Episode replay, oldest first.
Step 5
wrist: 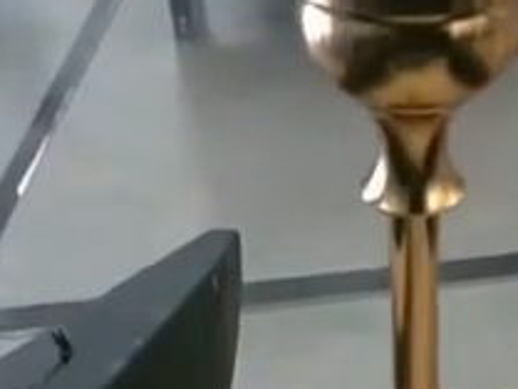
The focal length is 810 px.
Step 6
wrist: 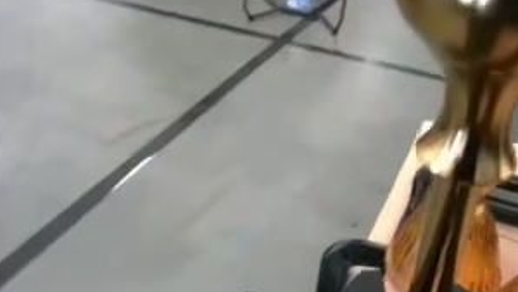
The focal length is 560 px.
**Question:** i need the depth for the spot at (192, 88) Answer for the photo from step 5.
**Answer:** Depth: 2.55 m.

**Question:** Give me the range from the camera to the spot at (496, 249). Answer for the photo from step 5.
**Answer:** Looks like 1.73 m.

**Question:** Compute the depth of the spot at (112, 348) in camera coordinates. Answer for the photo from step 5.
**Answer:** Estimated at 0.08 m.

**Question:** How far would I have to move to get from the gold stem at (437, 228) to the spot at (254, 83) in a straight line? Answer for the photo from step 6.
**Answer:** Just about 2.62 m.

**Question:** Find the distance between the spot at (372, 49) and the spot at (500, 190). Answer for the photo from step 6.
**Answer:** 2.51 m

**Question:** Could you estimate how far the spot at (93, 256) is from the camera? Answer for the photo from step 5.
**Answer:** I'd say 1.88 m.

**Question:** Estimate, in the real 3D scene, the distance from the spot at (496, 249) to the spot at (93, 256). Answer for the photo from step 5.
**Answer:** Approximately 0.90 m.

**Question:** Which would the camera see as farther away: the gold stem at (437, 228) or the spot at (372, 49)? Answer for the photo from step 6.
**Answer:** Looks like the spot at (372, 49).

